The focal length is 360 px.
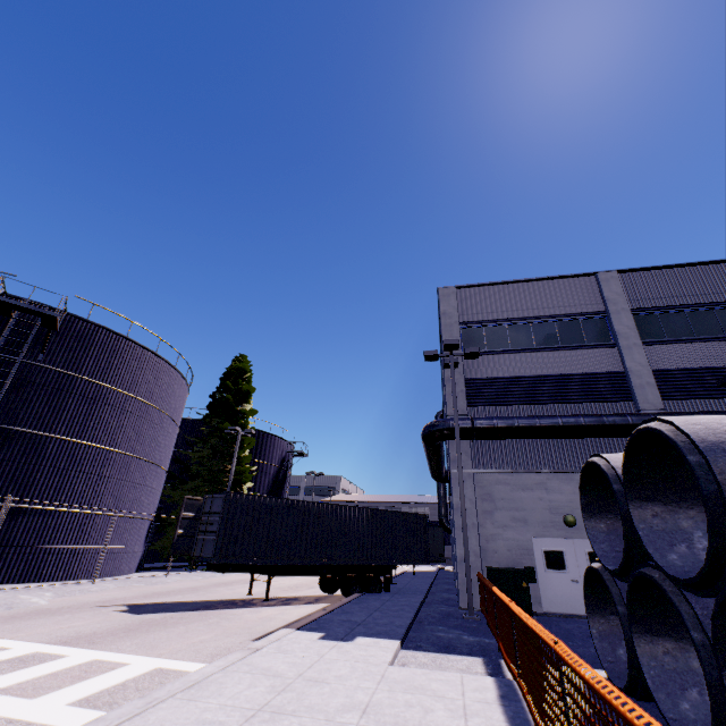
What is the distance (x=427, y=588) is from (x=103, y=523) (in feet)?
55.9

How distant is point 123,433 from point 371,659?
62.3 ft

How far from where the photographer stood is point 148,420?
71.6 ft

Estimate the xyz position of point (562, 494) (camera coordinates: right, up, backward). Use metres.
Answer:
(8.14, -5.35, -14.84)

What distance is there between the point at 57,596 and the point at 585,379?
23.1 m

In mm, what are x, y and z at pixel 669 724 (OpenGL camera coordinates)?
(3962, -4666, -4688)

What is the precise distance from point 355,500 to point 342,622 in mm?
54348

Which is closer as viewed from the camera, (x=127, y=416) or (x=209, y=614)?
(x=209, y=614)

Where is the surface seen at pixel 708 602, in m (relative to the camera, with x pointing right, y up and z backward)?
(4.08, -2.83, -4.29)

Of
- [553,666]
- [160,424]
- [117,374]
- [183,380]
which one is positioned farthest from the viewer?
[183,380]

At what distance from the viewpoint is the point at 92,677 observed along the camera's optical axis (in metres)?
6.04

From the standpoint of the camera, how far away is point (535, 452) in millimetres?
15742

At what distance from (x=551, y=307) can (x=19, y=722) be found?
69.5ft

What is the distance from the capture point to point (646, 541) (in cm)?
507

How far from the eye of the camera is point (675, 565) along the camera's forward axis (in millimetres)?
4676

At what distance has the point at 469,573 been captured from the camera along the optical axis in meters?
12.6

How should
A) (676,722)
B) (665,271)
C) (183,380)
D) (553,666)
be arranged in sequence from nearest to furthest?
1. (553,666)
2. (676,722)
3. (665,271)
4. (183,380)

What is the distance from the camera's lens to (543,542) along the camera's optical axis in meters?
14.3

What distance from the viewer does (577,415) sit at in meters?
14.8

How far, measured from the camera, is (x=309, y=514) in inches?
613

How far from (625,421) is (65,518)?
2484cm

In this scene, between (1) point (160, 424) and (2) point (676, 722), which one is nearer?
(2) point (676, 722)

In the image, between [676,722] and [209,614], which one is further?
[209,614]
